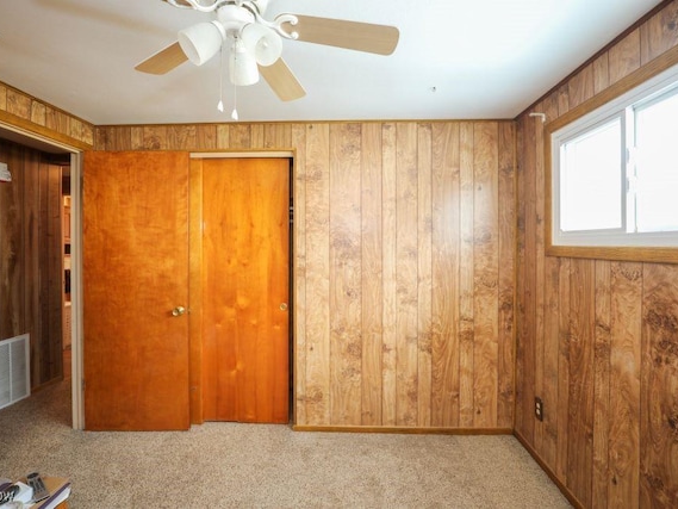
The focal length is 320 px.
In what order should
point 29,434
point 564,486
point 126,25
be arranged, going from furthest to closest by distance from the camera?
1. point 29,434
2. point 564,486
3. point 126,25

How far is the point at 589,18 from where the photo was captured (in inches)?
53.1

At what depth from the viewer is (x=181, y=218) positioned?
237 centimetres

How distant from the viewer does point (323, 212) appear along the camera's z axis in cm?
241

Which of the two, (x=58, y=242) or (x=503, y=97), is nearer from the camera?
(x=503, y=97)

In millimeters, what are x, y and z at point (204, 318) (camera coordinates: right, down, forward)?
(-1075, 513, 2534)

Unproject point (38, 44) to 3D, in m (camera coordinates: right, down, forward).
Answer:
(-1.42, -0.99, 1.48)

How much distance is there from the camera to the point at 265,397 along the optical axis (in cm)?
254

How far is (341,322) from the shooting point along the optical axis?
2421mm

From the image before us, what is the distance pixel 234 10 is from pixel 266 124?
4.91 ft

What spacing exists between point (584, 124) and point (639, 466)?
161 cm

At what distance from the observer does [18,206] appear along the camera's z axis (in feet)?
9.42

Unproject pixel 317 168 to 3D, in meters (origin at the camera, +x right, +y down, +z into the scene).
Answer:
(-0.16, -0.64, 2.41)

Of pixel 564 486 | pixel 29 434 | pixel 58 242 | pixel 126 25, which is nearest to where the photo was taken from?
pixel 126 25

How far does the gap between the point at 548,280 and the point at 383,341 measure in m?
1.15

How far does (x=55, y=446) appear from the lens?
7.11ft

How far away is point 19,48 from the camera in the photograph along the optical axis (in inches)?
59.1

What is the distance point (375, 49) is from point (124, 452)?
2755 mm

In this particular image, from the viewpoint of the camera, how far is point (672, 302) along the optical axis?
4.17ft

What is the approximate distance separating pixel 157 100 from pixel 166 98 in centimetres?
8

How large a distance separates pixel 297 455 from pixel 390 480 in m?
0.62

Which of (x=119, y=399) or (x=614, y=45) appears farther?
(x=119, y=399)

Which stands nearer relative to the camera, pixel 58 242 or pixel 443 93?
pixel 443 93
